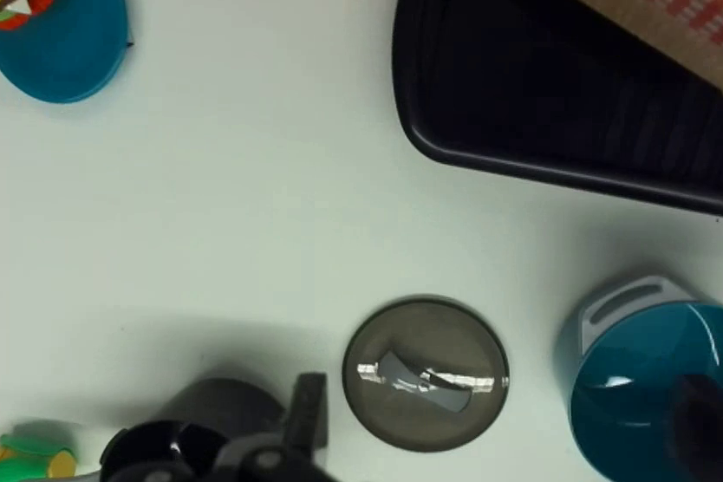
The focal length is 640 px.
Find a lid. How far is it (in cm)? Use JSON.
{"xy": [426, 365], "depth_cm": 43.4}
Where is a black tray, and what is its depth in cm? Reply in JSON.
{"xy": [541, 98], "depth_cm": 37.5}
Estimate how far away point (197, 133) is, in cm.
41.0
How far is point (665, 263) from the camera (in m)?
0.396
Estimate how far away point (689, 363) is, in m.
0.409
